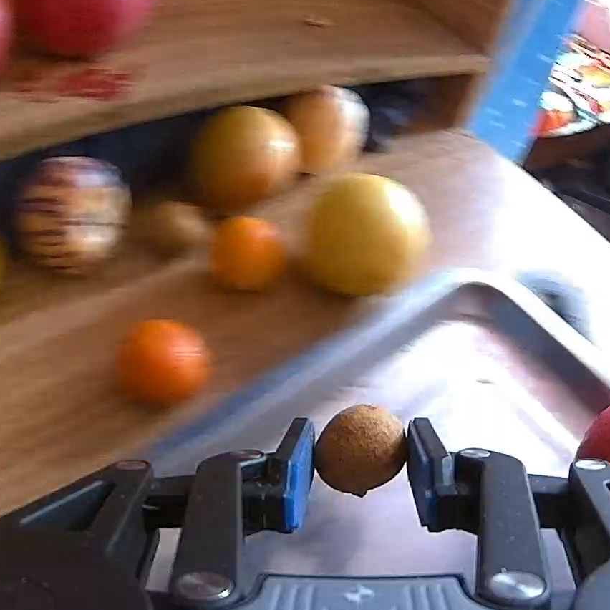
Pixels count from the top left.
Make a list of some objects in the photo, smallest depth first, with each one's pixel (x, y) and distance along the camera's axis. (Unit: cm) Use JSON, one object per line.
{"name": "orange tangerine", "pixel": [159, 362], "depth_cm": 18.4}
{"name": "patterned brown ball", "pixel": [72, 213], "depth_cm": 19.9}
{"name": "orange tangerine", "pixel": [249, 253], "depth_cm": 23.1}
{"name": "yellow round fruit", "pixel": [367, 234], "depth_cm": 23.3}
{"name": "yellow round fruit", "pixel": [242, 157], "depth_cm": 24.9}
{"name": "yellow round fruit", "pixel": [331, 123], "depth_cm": 28.8}

